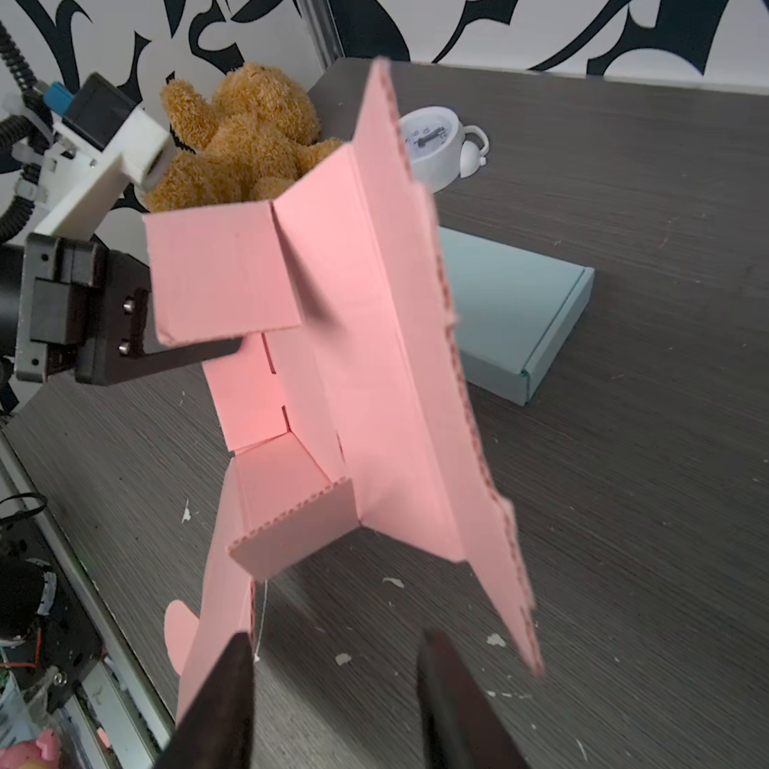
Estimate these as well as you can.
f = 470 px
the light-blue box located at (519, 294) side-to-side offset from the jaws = Right by 147 millimetres.
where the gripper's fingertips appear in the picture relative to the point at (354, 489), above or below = Below.
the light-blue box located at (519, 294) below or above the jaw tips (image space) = Above.
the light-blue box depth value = 368 millimetres.
